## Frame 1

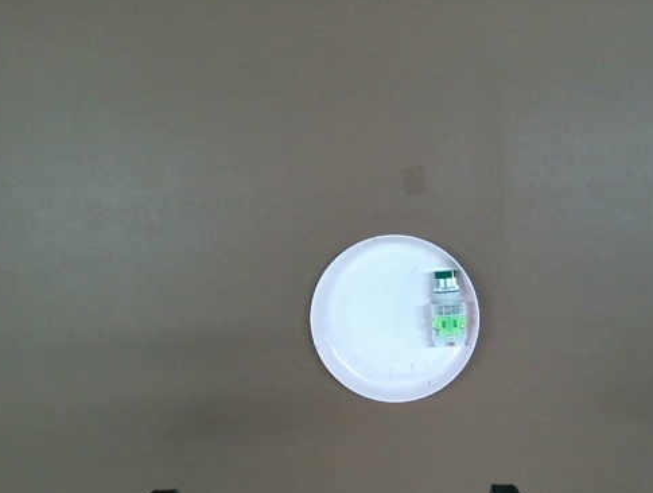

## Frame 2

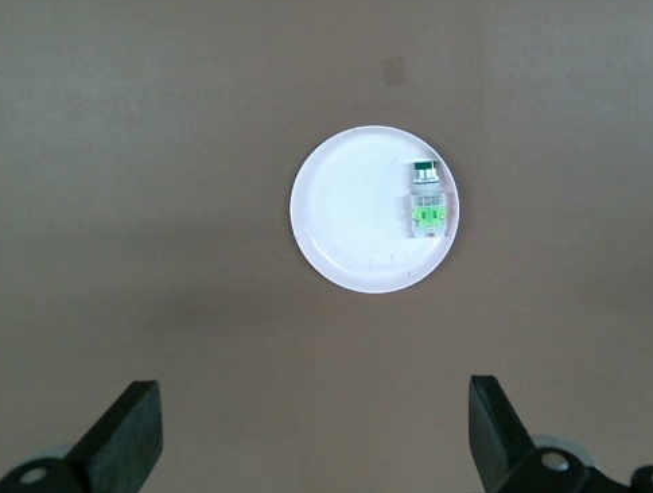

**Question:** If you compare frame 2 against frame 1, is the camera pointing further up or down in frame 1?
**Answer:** Up.

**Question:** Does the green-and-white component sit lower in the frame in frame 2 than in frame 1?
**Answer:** No.

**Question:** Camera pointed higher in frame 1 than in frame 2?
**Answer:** Yes.

